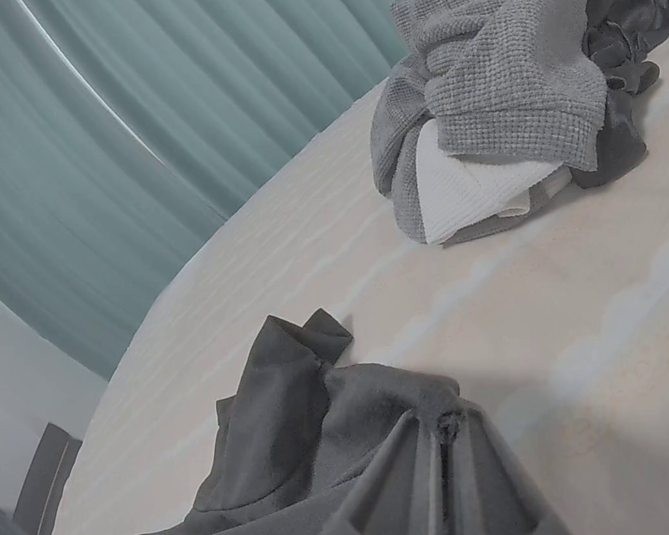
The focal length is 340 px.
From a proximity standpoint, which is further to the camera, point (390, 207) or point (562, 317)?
point (390, 207)

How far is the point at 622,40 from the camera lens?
148 millimetres

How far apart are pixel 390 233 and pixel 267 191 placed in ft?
2.556

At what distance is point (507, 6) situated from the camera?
0.403 ft

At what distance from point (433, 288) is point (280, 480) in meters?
0.132

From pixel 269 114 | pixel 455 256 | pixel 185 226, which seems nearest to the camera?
pixel 455 256

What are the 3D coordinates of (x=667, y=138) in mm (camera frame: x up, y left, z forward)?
(65, -167, 109)

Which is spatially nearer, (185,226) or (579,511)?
(579,511)

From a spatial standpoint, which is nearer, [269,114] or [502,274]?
[502,274]

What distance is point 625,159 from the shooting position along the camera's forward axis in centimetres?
11.9

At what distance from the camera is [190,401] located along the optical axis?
37.6 centimetres

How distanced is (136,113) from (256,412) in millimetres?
1579

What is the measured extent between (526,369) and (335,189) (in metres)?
0.385

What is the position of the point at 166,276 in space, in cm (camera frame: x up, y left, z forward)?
(-5.7, 88.5, 176.6)

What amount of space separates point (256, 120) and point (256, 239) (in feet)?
3.028

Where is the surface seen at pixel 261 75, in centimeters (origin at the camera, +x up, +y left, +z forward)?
(74.2, 32.4, 124.8)

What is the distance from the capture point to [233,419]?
18.8 centimetres

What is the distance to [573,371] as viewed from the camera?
9.9 centimetres

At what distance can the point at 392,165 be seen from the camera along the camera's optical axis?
27.6 cm

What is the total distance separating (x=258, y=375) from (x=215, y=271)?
1.999 ft

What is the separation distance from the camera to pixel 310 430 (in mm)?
176

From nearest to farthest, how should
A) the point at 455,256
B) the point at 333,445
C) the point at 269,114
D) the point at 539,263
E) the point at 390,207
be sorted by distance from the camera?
1. the point at 539,263
2. the point at 333,445
3. the point at 455,256
4. the point at 390,207
5. the point at 269,114

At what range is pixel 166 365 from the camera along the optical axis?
22.41 inches
